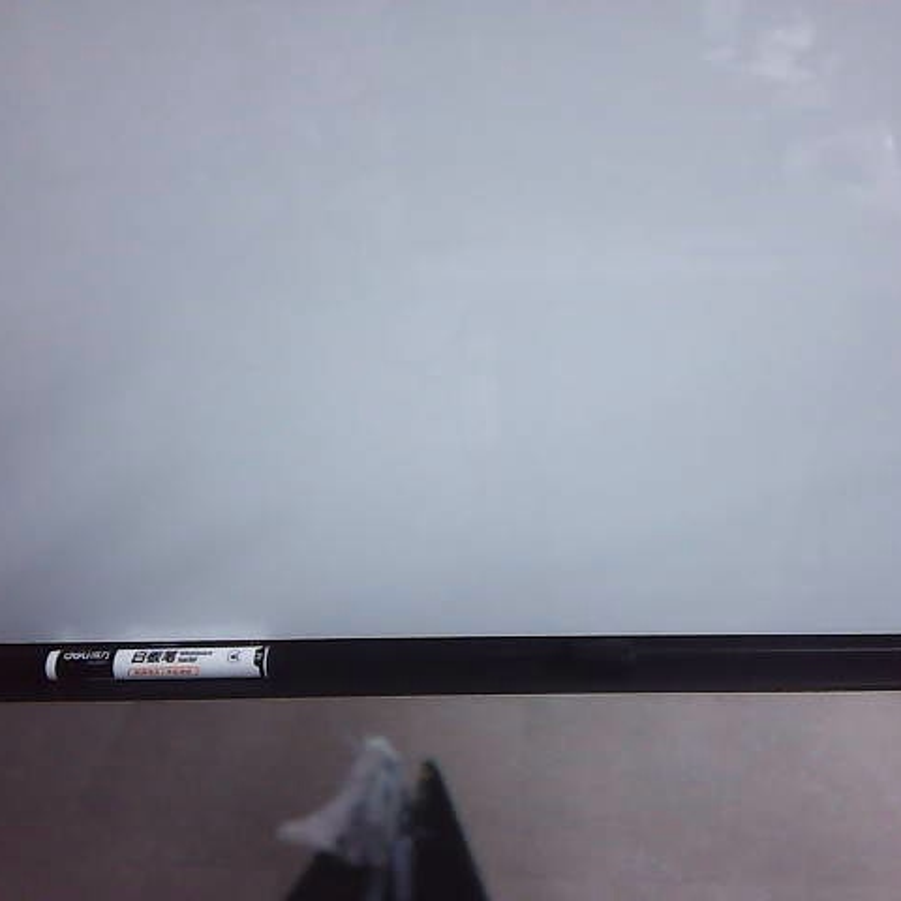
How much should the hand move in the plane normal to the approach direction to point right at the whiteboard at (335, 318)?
left: 6.1 centimetres, down: 5.2 centimetres
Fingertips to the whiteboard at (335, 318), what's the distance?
30.6 centimetres
